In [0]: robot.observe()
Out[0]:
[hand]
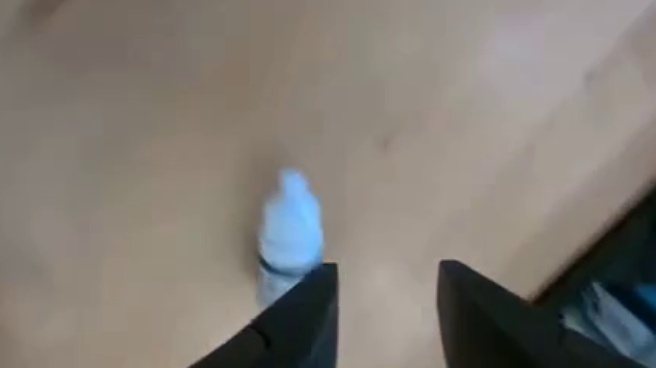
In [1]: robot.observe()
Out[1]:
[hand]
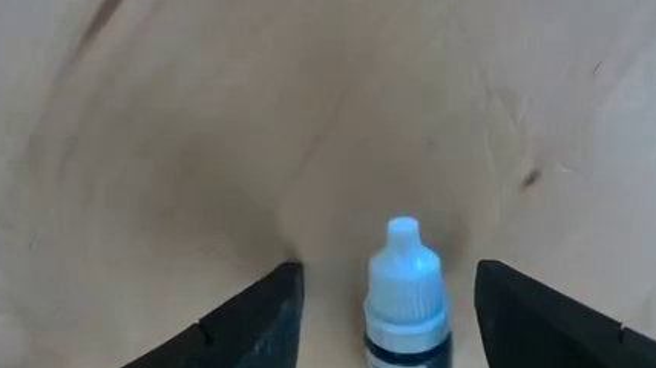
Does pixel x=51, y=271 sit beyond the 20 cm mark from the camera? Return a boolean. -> False
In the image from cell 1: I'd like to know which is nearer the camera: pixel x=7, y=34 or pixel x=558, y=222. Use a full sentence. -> Of pixel x=558, y=222 and pixel x=7, y=34, the one nearer the lens is pixel x=7, y=34.
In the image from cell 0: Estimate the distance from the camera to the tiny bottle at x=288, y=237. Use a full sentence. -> The tiny bottle at x=288, y=237 appears at a camera distance of 14.1 cm.
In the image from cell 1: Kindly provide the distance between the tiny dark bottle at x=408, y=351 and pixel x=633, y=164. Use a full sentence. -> Measured in 3D, the distance from the tiny dark bottle at x=408, y=351 to pixel x=633, y=164 is 6.4 cm.
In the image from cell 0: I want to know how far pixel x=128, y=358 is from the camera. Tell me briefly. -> Pixel x=128, y=358 has a depth from the camera of 15.2 cm.
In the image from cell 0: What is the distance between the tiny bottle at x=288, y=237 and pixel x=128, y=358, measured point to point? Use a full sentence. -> The Euclidean distance from the tiny bottle at x=288, y=237 to pixel x=128, y=358 measures 6.5 cm.
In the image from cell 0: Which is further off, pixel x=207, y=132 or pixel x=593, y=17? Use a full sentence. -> Of pixel x=207, y=132 and pixel x=593, y=17, the more remote from the camera is pixel x=593, y=17.
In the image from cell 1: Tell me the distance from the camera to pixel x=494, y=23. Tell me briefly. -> Pixel x=494, y=23 has a depth from the camera of 9.2 cm.
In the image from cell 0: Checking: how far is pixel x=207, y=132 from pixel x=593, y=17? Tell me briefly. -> Pixel x=207, y=132 and pixel x=593, y=17 sit about 12.8 cm from each other.
